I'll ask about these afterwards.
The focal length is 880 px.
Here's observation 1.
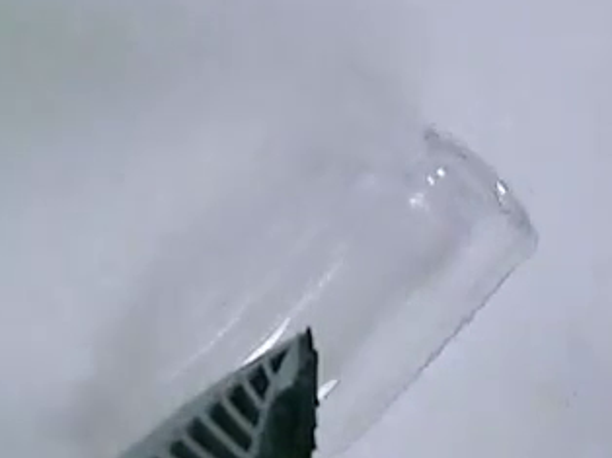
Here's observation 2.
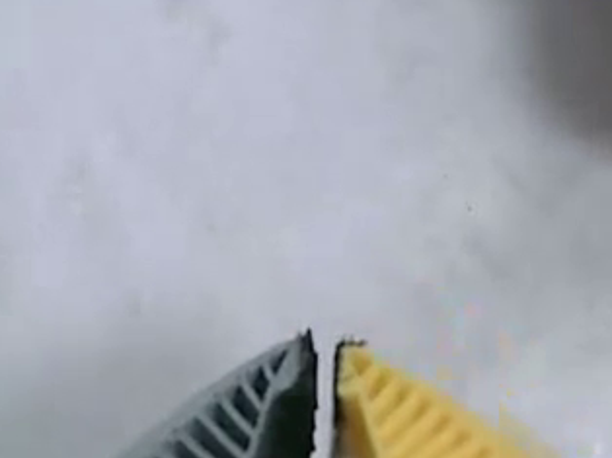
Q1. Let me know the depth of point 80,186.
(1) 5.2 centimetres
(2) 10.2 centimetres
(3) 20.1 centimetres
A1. (3)

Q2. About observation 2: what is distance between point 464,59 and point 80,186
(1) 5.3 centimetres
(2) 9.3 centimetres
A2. (2)

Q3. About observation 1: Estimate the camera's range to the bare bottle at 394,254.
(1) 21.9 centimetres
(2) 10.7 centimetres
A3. (1)

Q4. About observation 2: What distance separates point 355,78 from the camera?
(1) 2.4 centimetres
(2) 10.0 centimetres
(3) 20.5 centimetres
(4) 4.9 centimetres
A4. (3)

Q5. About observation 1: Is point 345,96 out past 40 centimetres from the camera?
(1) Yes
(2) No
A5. (2)

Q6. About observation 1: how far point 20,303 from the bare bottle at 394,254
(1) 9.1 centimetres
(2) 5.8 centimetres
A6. (1)

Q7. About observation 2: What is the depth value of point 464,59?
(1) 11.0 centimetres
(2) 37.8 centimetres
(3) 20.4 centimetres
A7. (3)

